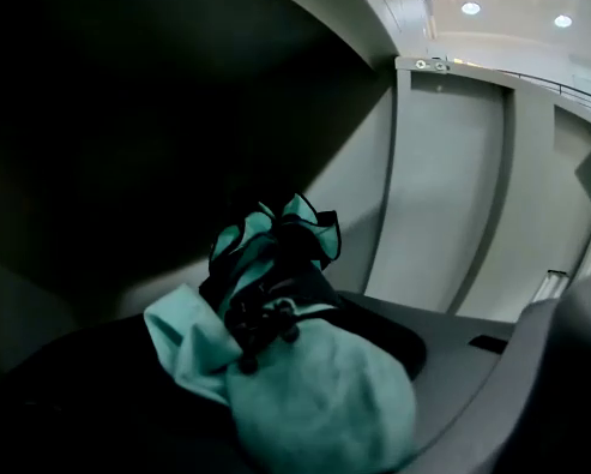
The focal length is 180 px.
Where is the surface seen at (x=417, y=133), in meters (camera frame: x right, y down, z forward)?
(0.106, -0.083, 0.125)

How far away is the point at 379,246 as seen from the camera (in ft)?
0.58

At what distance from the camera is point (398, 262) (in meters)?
0.18

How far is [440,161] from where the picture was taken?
4.96 inches

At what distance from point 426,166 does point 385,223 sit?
0.208 feet

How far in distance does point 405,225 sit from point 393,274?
54 millimetres

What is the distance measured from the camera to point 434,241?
152 millimetres

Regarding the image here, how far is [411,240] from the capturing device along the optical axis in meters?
0.16

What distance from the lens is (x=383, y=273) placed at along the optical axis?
0.614ft

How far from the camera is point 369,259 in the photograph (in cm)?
18.6

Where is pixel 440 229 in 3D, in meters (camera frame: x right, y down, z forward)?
(0.132, -0.003, 0.146)

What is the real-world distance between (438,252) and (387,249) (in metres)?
0.05

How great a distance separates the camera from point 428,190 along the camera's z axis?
0.14 metres
